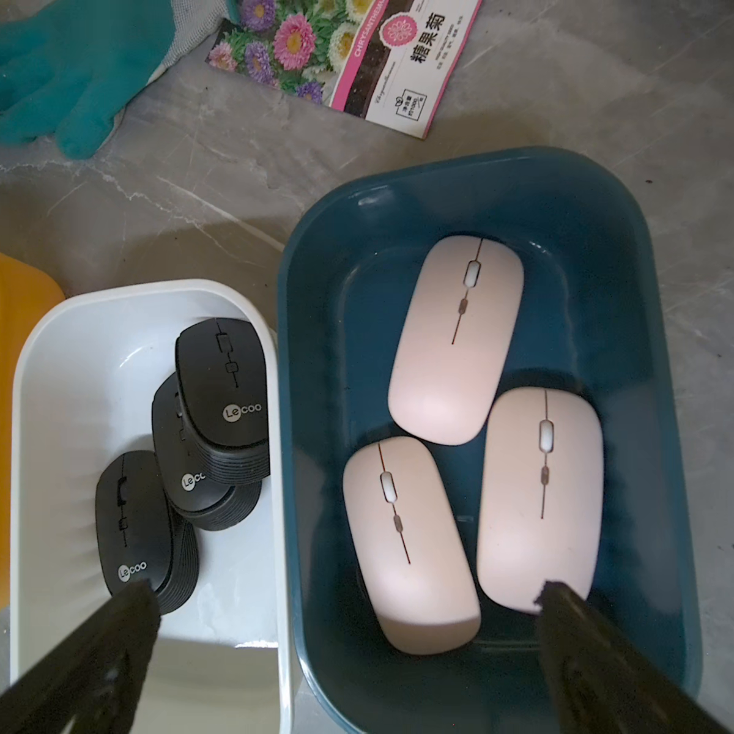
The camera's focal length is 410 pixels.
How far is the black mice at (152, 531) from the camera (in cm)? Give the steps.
Actual size ≈ 6.0 cm
Edges: (97, 539), (191, 526)
Size in the image = √((191 - 97)² + (539 - 526)²) = 95 px
Depth = focal length × actual size / size in the image = 410 × 6.0 / 95 = 25.9 cm
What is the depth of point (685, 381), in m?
0.22
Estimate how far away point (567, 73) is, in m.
0.25
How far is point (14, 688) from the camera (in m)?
0.07
